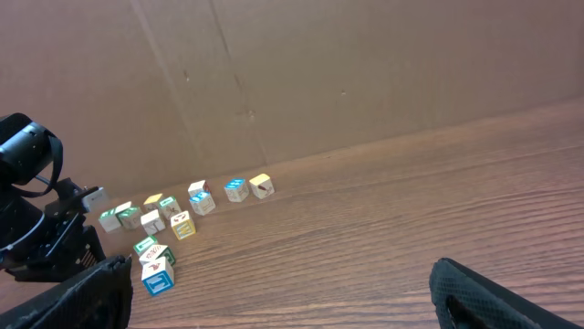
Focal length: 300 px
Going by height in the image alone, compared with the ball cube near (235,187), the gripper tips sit lower.
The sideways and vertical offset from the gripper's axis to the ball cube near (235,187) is 9.8 cm left and 18.7 cm down.
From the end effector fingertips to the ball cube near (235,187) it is 44.3 cm.
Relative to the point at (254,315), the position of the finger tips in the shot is higher.
